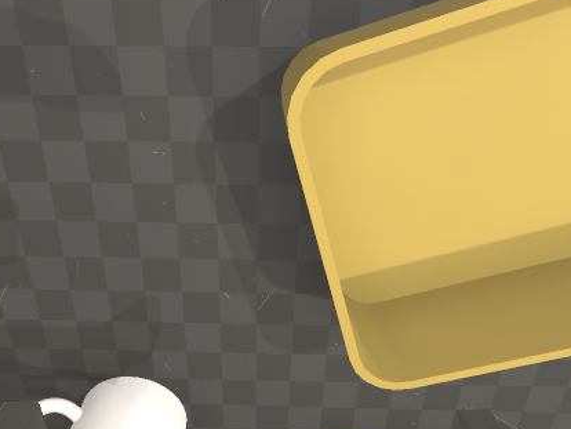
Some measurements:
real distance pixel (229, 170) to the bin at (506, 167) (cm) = 16.4
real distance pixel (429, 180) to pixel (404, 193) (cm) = 1.6
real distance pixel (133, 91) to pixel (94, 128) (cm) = 3.3
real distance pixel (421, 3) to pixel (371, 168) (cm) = 8.9
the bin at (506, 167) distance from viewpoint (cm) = 28.2
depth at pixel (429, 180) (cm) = 28.3
